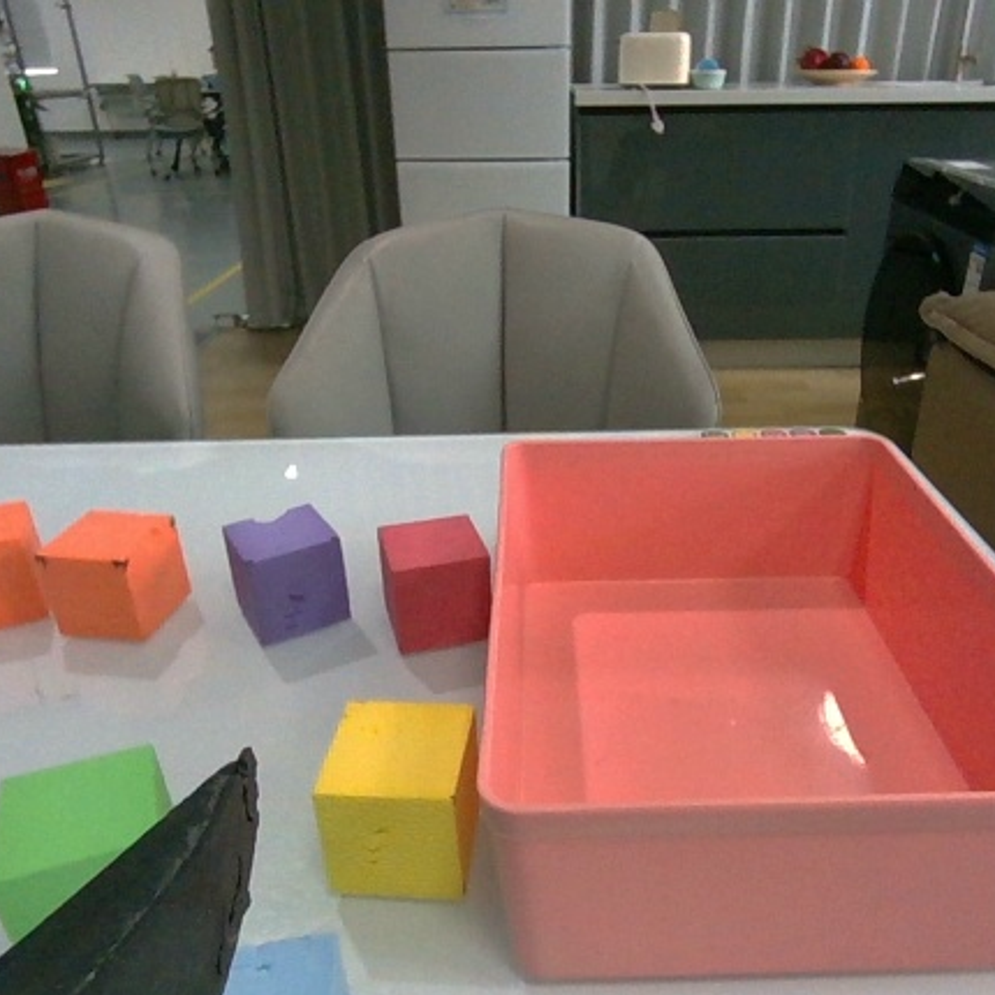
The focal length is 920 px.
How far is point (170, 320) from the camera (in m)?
1.006
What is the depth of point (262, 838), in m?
0.444
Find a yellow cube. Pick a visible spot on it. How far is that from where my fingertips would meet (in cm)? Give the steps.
Where the fingertips would meet: pixel (598, 773), depth ≈ 10.0 cm
Yellow cube: pixel (394, 787), depth ≈ 38.1 cm
Forward = object depth - fingertip depth = 38.1 - 10.0 = 28.1 cm
Right of the fingertips ≈ -6.2 cm
Down from the fingertips ≈ 6.9 cm
Straight-line distance = sqrt(forward^2 + right^2 + down^2) = sqrt(28.1^2 + (-6.2)^2 + 6.9^2) = 29.6 cm
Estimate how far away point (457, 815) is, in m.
0.384
